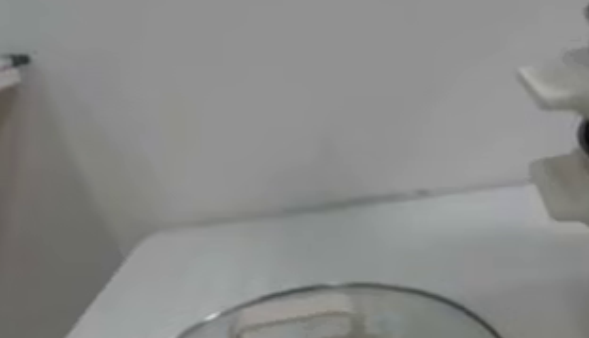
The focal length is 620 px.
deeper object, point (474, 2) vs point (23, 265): point (23, 265)
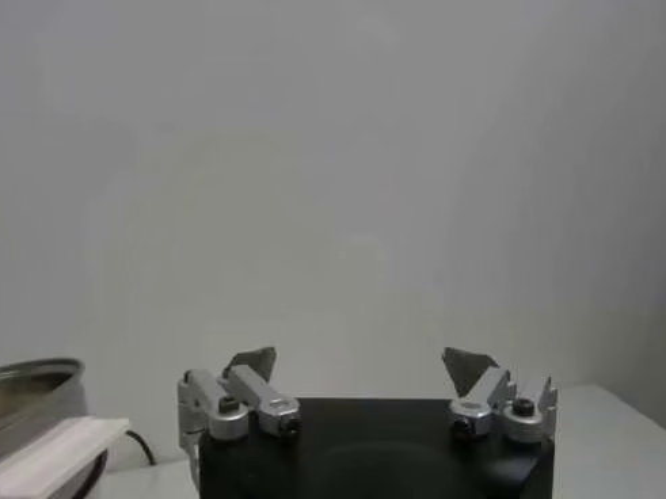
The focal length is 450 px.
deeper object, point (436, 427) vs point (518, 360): point (518, 360)
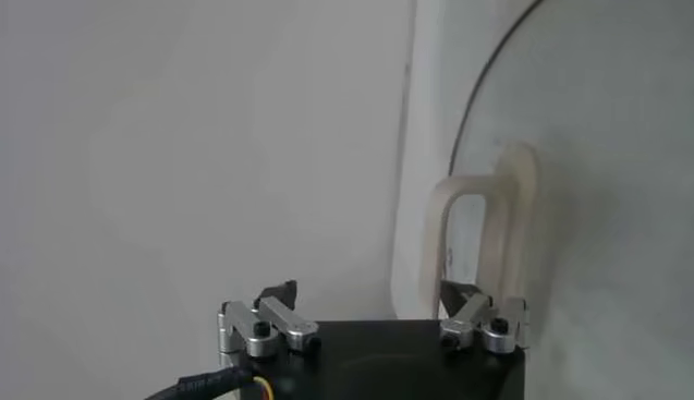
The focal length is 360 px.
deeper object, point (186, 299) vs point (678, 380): point (186, 299)
